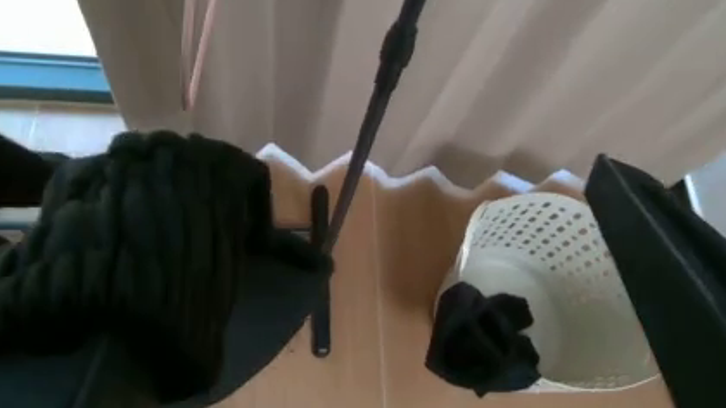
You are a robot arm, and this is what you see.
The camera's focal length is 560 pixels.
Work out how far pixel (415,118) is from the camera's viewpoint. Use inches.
I'd estimate 47 in.
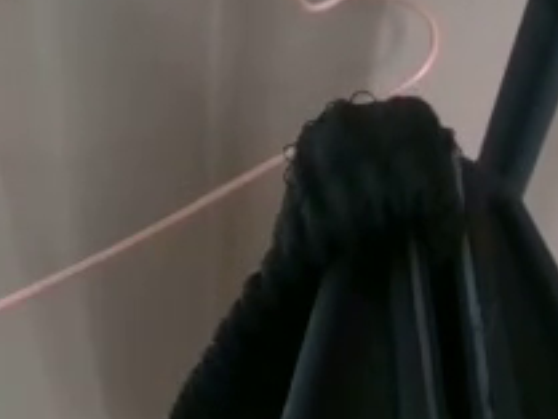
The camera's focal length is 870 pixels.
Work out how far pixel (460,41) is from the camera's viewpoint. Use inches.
I'd estimate 21 in.
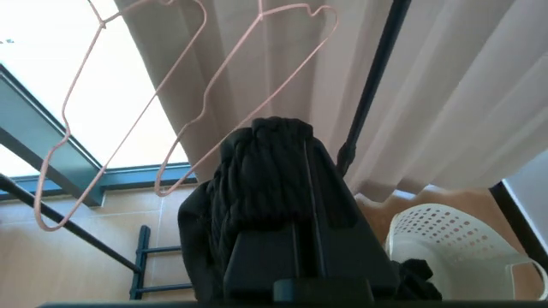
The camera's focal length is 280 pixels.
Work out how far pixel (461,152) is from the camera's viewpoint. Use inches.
I'd estimate 43 in.
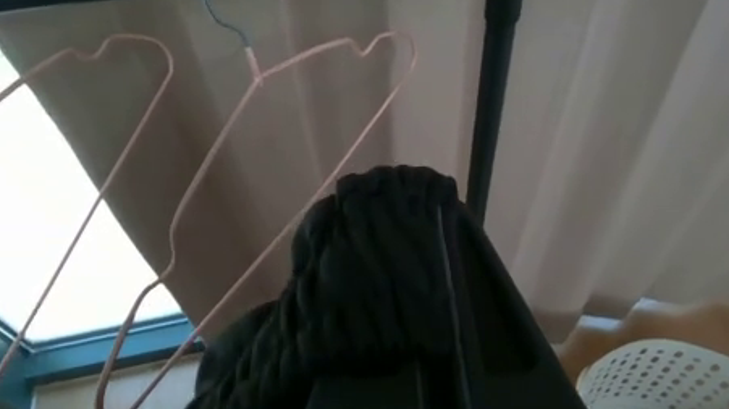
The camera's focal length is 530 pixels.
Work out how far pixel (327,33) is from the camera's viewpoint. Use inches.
I'd estimate 23 in.
